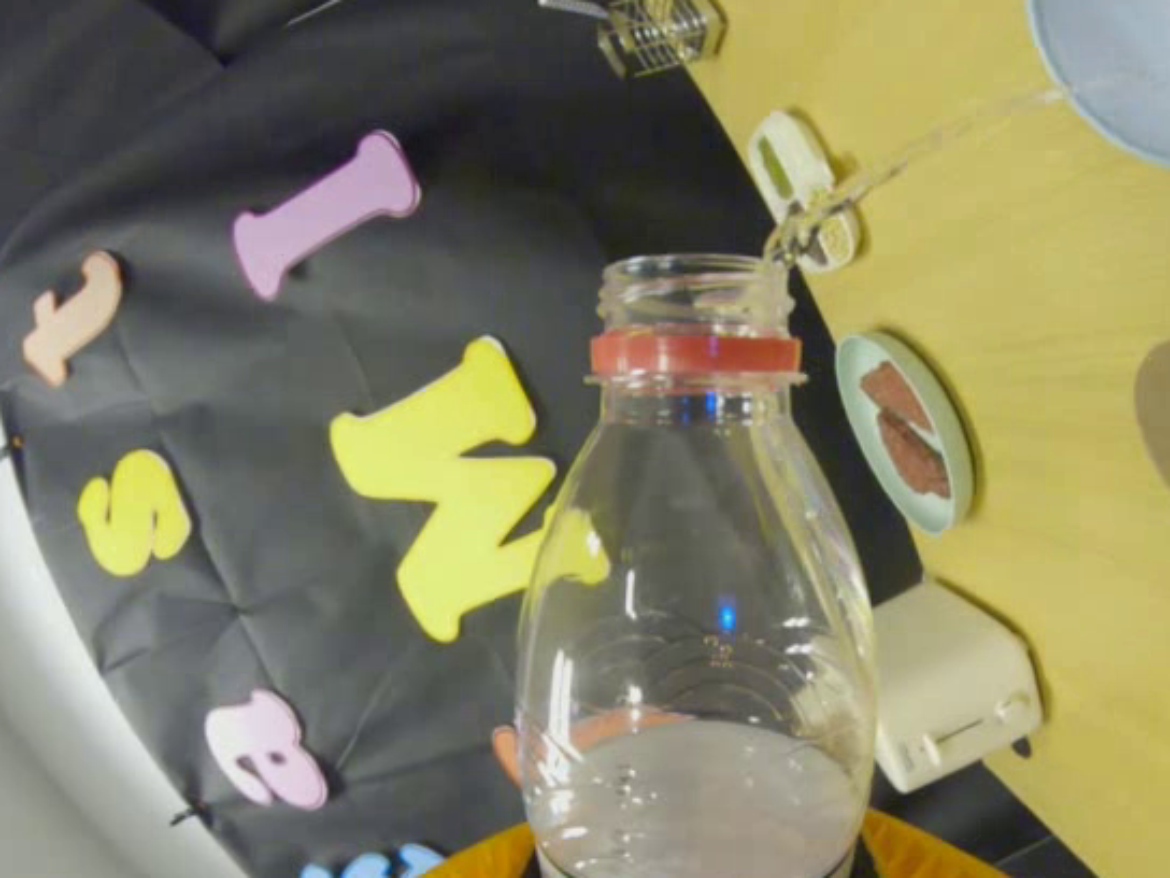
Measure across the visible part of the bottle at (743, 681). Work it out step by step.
True size ≈ 5.3 cm
Opposite edges: (519, 681), (874, 681)
Apparent size = 874 - 519 = 355 px
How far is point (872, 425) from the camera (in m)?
0.594
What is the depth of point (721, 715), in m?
0.090
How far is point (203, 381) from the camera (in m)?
0.763
